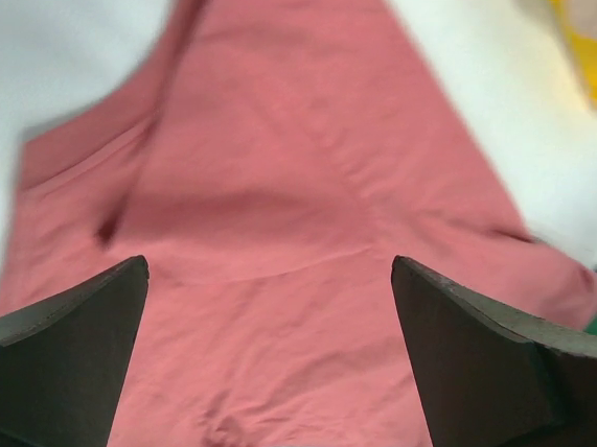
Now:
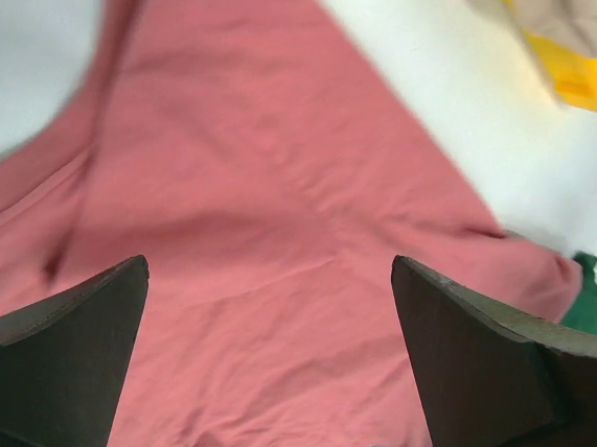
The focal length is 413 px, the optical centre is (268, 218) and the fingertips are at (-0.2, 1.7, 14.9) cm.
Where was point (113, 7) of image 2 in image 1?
out of view
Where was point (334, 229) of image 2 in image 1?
[373, 217]
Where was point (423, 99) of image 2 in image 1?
[465, 97]
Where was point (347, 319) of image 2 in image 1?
[375, 312]
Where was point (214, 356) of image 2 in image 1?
[244, 339]
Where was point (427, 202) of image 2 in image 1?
[461, 199]
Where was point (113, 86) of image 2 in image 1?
[184, 53]
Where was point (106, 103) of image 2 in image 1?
[174, 71]
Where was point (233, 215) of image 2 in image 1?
[279, 194]
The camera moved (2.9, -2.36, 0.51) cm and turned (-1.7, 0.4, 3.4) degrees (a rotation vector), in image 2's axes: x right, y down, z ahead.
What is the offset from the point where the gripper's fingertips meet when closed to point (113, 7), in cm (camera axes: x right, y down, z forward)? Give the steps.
Match in image 1: out of view, so can't triangulate
Depth ~ 20.6 cm
Right of the camera = (x - centre x) * depth / focal length = (113 - 268) * 20.6 / 413 = -7.7 cm
Down from the camera = (y - centre y) * depth / focal length = (7 - 218) * 20.6 / 413 = -10.5 cm
From the fingertips = (right, down, depth) - fingertips = (-7.7, -10.5, 20.6) - (-0.2, 1.7, 14.9) = (-7.5, -12.2, 5.7) cm
Is that point where the fingertips would close? no
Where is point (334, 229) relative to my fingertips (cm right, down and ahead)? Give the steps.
Match in image 1: (373, 217)
Lens distortion: small
With the camera's turn undone = (373, 217) rotated by (1.7, -0.4, -3.4) degrees = (369, 199)
Parallax in x = 369 - 334 = 35 px
Pixels from centre = 369 - 268 = 101 px
Depth = (focal length * move right - pixels from centre * move ahead) / parallax = (413 * 2.9 - 101 * 0.51) / 35 = (1197.7 - 51.51) / 35 = 1146.19 / 35 = 32.7 cm
Right of the camera = (x - centre x) * depth / focal length = (334 - 268) * 32.7 / 413 = 5.2 cm
Down from the camera = (y - centre y) * depth / focal length = (229 - 218) * 32.7 / 413 = 0.9 cm
From the fingertips = (right, down, depth) - fingertips = (5.2, 0.9, 32.7) - (-0.2, 1.7, 14.9) = (5.4, -0.8, 17.8) cm
Is that point where the fingertips would close? no
